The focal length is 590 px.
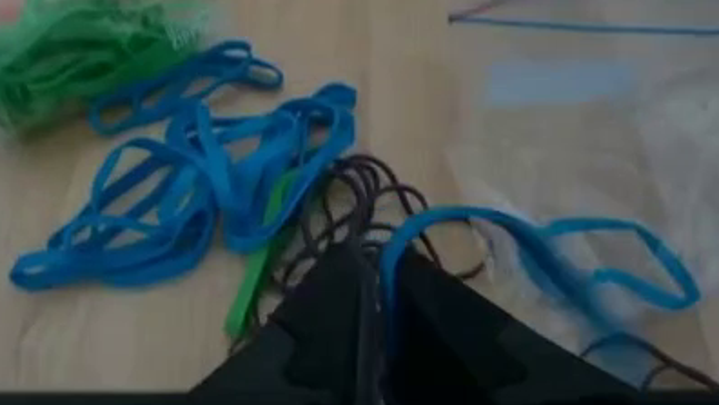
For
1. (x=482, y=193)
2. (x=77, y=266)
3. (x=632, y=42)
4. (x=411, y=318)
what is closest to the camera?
(x=411, y=318)

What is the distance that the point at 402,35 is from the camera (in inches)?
12.10

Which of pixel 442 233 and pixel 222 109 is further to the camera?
pixel 222 109

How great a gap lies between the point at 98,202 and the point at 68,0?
8.7cm

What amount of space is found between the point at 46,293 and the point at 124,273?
32mm

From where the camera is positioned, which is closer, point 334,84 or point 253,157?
point 253,157

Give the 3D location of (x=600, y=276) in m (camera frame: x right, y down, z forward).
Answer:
(0.096, 0.030, 0.245)

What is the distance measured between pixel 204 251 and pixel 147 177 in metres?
0.04

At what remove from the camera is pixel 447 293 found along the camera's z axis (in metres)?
0.09

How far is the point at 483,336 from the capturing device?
0.07 metres

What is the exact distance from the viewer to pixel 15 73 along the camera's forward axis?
0.738 feet

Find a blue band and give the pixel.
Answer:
[534, 242]

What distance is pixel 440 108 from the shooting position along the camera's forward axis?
284 millimetres

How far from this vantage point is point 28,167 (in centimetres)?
24.7

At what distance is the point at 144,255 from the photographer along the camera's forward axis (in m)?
0.22

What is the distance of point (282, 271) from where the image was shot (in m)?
0.23

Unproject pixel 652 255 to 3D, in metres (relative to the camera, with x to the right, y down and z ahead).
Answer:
(0.122, 0.022, 0.254)

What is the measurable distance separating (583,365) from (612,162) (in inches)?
9.16
